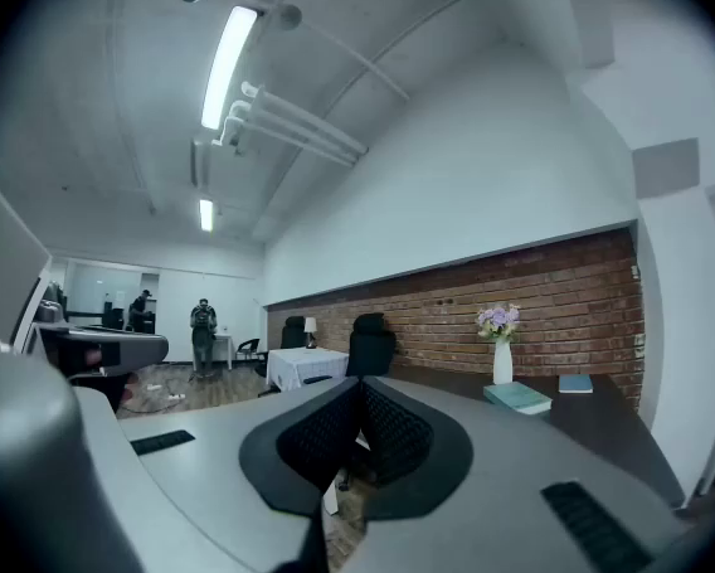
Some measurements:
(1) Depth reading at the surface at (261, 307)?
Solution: Measured from the camera, the surface at (261, 307) is 4.41 meters away.
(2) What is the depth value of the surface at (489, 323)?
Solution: The surface at (489, 323) sits 0.77 meters from the camera.
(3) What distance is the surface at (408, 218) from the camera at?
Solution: The distance from the camera to the surface at (408, 218) is 1.26 meters.
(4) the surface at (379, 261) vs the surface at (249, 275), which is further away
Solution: Between the surface at (379, 261) and the surface at (249, 275), the one lying at greater depth is the surface at (249, 275).
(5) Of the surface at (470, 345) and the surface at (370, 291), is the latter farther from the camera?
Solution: Yes
